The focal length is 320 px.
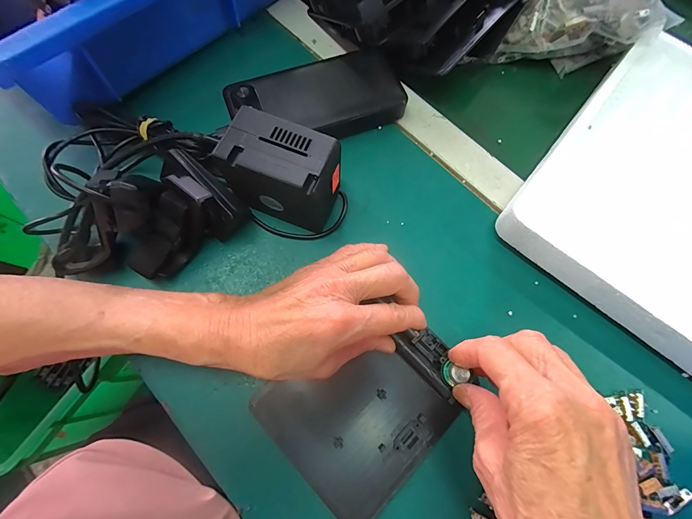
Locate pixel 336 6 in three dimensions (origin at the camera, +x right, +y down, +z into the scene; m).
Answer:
(-0.009, -0.243, 0.307)

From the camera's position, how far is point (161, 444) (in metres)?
0.357

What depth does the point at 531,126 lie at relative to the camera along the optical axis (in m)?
0.377

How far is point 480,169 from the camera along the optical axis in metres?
0.295

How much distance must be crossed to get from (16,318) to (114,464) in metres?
0.226

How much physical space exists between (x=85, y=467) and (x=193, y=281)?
0.251 metres

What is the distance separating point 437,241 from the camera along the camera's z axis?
271mm

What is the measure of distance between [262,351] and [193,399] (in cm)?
7.6

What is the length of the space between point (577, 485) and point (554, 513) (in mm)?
14

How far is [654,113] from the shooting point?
31.8 centimetres

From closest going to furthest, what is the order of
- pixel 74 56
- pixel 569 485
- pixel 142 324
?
pixel 569 485
pixel 142 324
pixel 74 56

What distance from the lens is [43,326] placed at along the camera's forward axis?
0.623ft

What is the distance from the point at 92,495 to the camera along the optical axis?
30.0 centimetres

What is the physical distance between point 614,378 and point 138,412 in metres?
0.505

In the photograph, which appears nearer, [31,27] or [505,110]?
[31,27]

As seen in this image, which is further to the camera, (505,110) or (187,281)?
(505,110)

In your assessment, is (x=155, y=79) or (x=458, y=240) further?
(x=155, y=79)

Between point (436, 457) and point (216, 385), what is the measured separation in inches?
6.29

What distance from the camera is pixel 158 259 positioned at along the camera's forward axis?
0.763 feet

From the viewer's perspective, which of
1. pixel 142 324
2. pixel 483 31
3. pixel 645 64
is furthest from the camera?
pixel 645 64

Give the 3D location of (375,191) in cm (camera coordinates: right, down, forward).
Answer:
(2.6, -6.0, 28.4)

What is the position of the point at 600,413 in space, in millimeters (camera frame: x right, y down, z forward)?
(110, 67, 139)

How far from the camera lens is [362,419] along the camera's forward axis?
227mm
